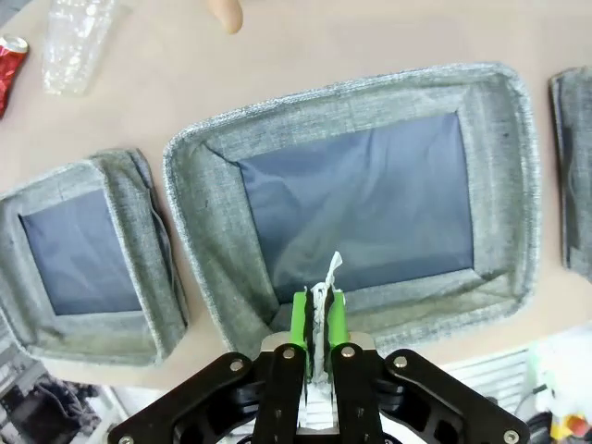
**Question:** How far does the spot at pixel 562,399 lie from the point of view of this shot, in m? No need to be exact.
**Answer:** 0.42

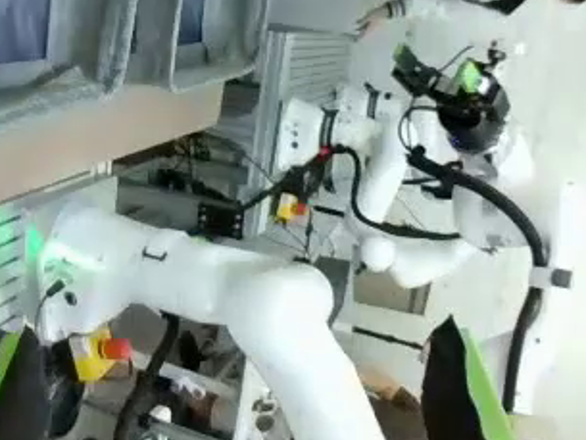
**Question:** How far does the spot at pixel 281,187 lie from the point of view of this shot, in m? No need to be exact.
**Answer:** 2.10

